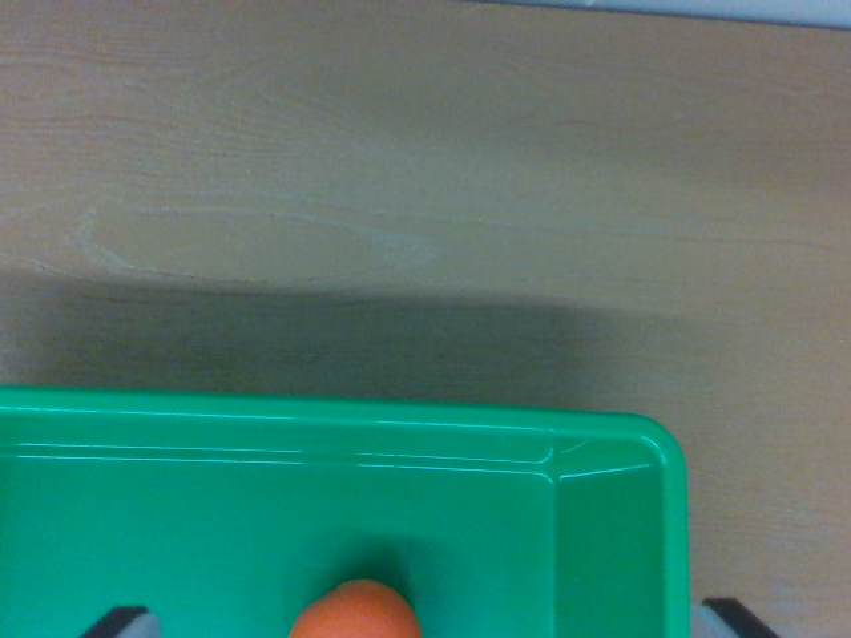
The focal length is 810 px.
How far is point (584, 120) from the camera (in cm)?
52.7
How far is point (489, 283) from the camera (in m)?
0.507
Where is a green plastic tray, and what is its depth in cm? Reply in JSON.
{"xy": [214, 511], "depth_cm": 47.4}
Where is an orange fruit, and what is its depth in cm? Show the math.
Pixel: (362, 610)
Endpoints: (305, 608), (411, 608)
Size in pixels = 411 - 305 = 106 px
True size ≈ 5.5 cm
Distance = focal length * true size / size in pixels = 810 * 5.5 / 106 = 42.0 cm
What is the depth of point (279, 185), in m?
0.505
